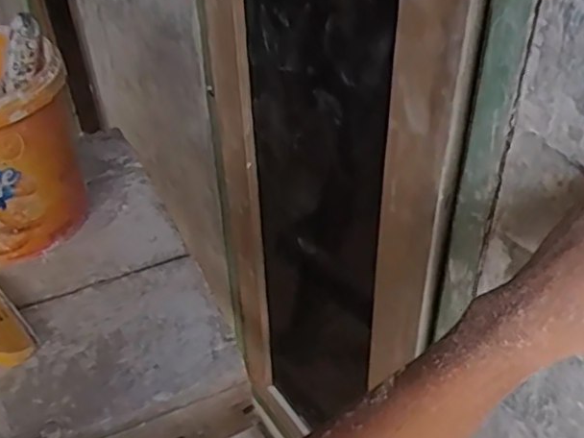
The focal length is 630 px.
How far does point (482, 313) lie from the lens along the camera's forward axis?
328 millimetres

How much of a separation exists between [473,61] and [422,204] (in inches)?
5.79

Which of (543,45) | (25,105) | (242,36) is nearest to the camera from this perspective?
(543,45)

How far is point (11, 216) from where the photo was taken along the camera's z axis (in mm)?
524

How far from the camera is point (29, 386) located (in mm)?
456

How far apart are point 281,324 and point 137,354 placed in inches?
27.62

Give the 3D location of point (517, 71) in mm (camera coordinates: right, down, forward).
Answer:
(144, -95, 406)

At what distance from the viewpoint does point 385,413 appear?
0.336m

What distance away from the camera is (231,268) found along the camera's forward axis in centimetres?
101.3

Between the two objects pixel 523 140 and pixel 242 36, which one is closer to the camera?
pixel 523 140

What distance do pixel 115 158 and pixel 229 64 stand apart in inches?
7.07

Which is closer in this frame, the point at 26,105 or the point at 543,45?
the point at 543,45

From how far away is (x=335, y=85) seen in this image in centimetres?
58.9

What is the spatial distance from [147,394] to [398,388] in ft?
0.648

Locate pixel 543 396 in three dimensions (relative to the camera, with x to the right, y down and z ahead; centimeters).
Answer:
(20.1, 14.2, 51.1)

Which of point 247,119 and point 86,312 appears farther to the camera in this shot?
point 247,119

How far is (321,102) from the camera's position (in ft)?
2.024

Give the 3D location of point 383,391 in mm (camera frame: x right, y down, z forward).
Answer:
(50, 94, 347)

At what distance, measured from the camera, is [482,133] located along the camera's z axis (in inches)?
17.89

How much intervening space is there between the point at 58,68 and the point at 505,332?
39.3cm

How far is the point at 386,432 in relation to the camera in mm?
331

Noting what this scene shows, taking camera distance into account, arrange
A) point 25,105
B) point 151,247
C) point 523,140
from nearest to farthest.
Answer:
1. point 523,140
2. point 25,105
3. point 151,247

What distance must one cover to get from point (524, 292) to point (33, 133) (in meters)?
0.384
